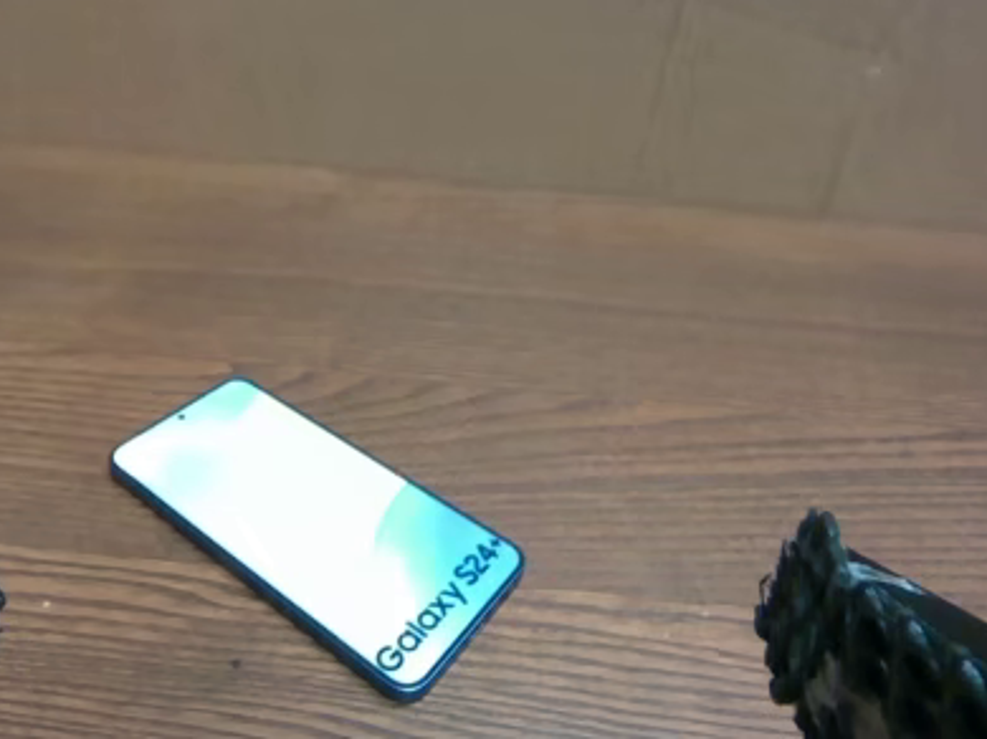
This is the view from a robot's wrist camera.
Straight-line range from the fingertips to the phone @ [385, 573]: 20.6 cm.
